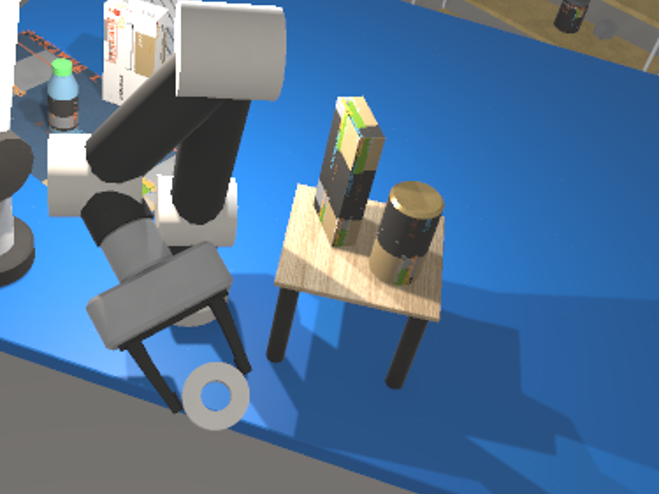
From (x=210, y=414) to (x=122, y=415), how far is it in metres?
1.025

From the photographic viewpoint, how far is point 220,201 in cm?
107.3

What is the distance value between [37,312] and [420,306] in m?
0.508

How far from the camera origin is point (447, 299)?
1346 mm

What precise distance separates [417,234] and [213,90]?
1.081ft

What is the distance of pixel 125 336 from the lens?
913 millimetres

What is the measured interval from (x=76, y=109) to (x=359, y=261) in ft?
1.902

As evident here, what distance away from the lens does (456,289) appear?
1.365 metres

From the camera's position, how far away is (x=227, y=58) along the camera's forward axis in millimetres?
818

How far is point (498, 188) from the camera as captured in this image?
1564mm

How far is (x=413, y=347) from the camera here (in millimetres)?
1144

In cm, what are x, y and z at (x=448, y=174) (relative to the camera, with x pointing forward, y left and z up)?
(156.7, -20.7, 12.5)

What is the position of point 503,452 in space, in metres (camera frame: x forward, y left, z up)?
(1.164, -0.224, -0.265)

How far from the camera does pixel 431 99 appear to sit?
68.03 inches
